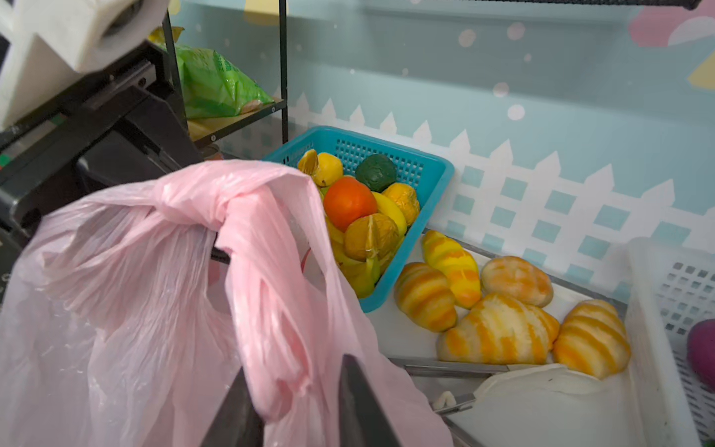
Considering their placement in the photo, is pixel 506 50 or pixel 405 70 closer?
pixel 506 50

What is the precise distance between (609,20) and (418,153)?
270 mm

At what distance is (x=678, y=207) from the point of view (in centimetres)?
49.2

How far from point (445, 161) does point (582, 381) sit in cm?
30.6

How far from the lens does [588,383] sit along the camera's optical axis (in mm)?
393

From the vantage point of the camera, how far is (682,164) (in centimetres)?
46.9

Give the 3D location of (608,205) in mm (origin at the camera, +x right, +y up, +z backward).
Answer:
(337, 28, -522)

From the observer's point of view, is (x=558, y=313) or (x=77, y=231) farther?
(x=558, y=313)

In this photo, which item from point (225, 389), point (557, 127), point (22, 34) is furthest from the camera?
point (557, 127)

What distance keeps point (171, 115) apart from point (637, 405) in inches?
19.14

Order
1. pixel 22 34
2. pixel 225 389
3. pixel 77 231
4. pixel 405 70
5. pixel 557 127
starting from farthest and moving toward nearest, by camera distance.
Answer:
pixel 405 70, pixel 557 127, pixel 225 389, pixel 77 231, pixel 22 34

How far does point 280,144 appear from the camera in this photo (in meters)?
0.702

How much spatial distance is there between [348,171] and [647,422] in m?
0.465

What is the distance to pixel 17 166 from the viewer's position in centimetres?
10.0

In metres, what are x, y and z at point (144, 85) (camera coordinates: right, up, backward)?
(-0.106, 0.064, -0.147)

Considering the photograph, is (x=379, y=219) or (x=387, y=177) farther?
(x=387, y=177)

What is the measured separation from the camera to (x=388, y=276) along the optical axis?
1.147 ft

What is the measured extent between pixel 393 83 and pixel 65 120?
508mm

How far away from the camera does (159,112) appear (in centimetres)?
13.5

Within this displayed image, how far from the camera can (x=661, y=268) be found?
1.510ft

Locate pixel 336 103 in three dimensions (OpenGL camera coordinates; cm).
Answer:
(-4.0, 21.2, -61.3)

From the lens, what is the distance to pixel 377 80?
0.563 m

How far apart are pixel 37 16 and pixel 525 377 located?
416 millimetres
